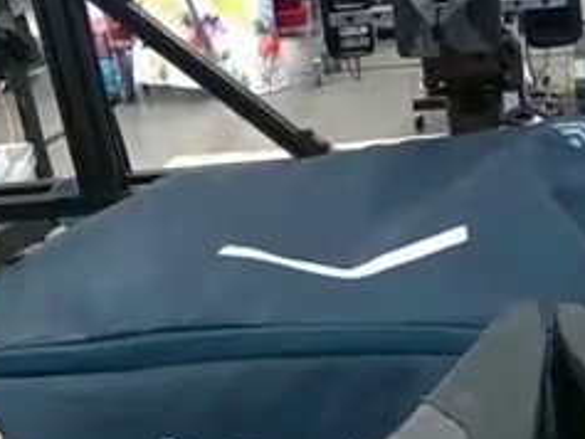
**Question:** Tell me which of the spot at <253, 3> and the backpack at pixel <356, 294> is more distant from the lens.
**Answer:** spot at <253, 3>

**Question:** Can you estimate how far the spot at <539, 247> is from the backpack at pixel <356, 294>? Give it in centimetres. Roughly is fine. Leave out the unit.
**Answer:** 8

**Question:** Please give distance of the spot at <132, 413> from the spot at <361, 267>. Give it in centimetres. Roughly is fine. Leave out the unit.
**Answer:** 10

